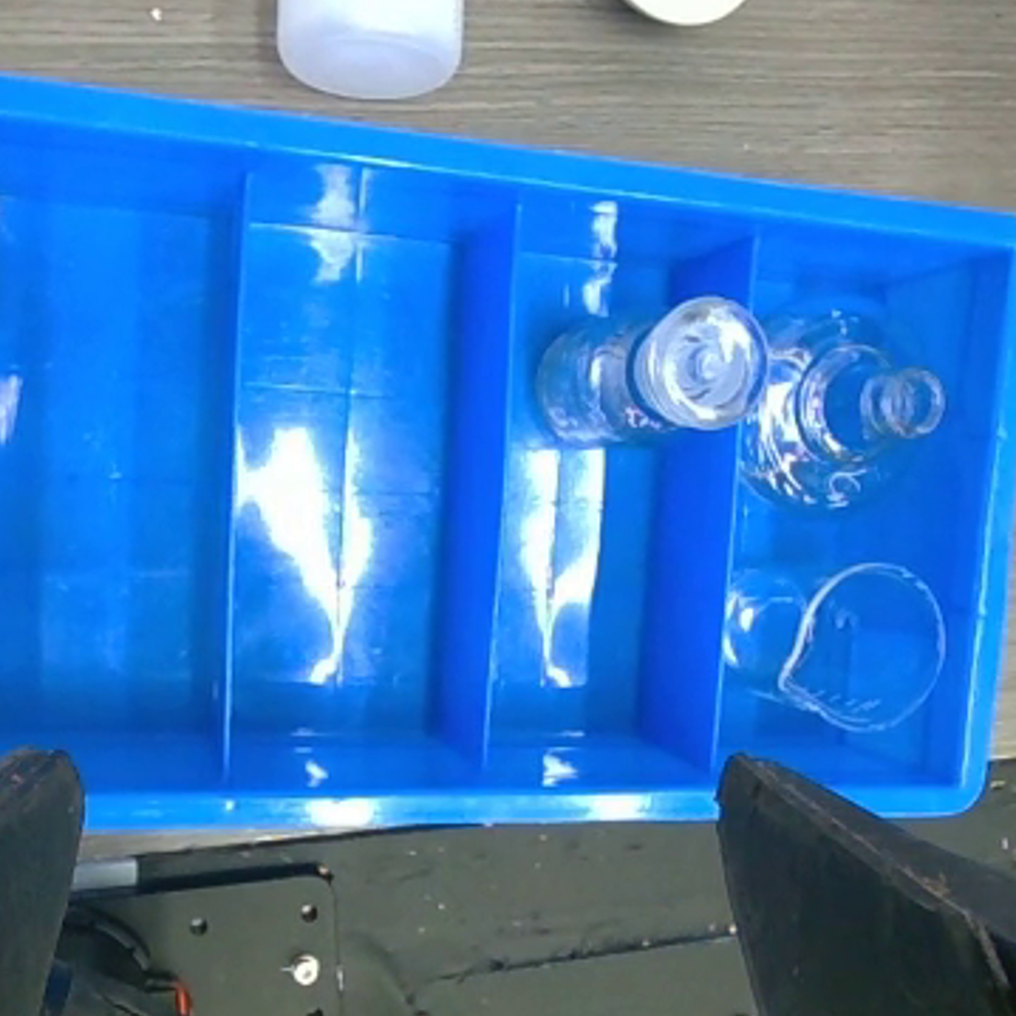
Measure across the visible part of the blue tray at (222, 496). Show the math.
Actual size ≈ 19.5 cm
Edge pixels: (399, 821), (474, 143)
Apparent size = √((474 - 399)² + (821 - 143)²) = 682 px
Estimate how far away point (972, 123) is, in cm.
43.8
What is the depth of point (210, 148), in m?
0.30
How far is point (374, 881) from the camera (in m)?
0.42
